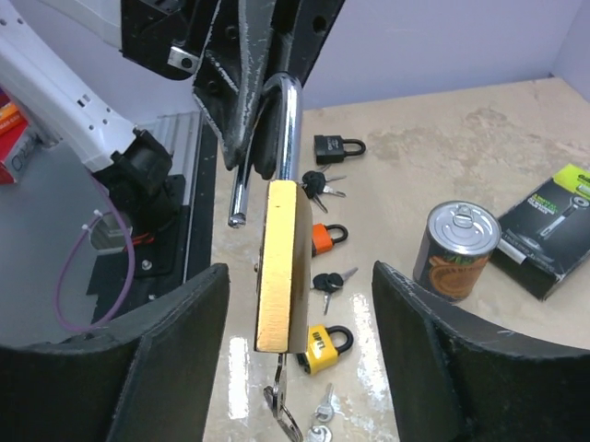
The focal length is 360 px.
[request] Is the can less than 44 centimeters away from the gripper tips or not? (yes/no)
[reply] Yes
